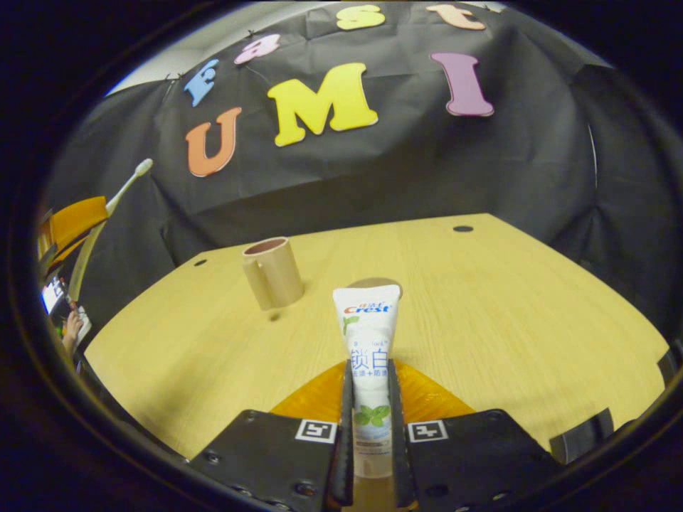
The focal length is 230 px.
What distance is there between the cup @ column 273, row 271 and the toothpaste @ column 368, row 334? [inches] 8.6
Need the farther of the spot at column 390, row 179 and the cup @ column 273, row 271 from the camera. spot at column 390, row 179
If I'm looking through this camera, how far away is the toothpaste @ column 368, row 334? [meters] 0.122
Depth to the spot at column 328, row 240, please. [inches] 23.7
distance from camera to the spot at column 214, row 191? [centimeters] 74.7
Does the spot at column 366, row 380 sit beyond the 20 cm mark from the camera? No.
